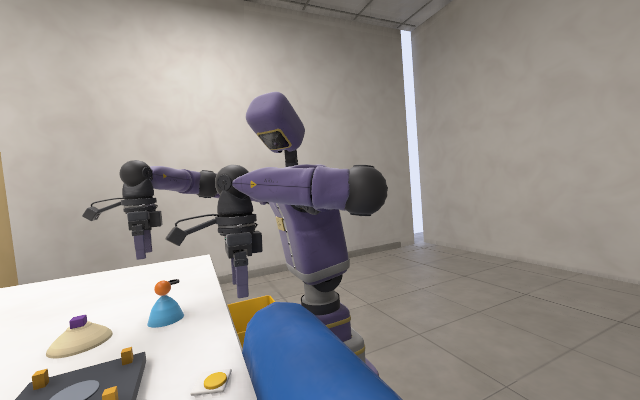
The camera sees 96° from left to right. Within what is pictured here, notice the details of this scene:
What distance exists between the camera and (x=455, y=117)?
3.97 meters

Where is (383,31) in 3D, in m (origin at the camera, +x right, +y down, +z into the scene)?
(0.966, -2.563, 4.360)

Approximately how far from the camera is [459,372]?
1559 mm

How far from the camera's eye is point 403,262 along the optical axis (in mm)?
3691

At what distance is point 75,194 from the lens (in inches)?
112.41

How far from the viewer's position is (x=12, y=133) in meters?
2.66

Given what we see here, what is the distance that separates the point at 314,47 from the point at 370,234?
9.032 feet

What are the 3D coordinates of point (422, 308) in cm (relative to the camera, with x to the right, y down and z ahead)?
(84.2, 89.1, 235.5)

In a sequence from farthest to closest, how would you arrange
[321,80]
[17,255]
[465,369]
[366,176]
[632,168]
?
[321,80], [17,255], [632,168], [465,369], [366,176]

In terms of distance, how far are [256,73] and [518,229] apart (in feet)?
12.02

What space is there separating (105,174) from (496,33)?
4619 millimetres

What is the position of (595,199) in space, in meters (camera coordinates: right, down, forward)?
(2.578, -0.005, 2.683)

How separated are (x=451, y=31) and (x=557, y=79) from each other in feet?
5.30

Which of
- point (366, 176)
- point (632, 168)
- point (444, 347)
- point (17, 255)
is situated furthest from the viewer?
point (17, 255)

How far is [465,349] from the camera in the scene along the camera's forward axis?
1759 millimetres

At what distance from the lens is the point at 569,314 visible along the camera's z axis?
2.07 m

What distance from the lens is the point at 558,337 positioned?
5.921 ft

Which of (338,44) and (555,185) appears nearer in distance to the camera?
(555,185)

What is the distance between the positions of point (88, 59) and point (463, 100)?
14.288 ft

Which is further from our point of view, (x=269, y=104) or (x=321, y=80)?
(x=321, y=80)

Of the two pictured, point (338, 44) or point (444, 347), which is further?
point (338, 44)

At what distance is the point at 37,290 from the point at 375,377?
1.28 m

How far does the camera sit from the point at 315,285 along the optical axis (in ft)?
2.64
